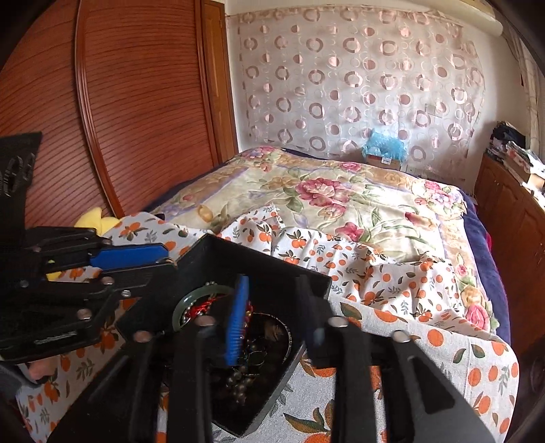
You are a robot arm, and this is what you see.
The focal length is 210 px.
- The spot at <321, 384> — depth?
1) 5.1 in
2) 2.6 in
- 1) 5.1 in
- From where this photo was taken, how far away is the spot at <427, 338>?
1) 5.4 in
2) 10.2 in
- 1) 5.4 in
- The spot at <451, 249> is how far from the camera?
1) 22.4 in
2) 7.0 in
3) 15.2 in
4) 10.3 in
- 1) 22.4 in
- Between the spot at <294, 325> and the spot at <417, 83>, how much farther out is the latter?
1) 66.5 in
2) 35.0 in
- 2) 35.0 in
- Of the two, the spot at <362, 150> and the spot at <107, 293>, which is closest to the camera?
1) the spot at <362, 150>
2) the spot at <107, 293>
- 2) the spot at <107, 293>
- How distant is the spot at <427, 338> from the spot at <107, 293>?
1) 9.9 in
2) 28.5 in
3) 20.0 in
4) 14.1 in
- 1) 9.9 in
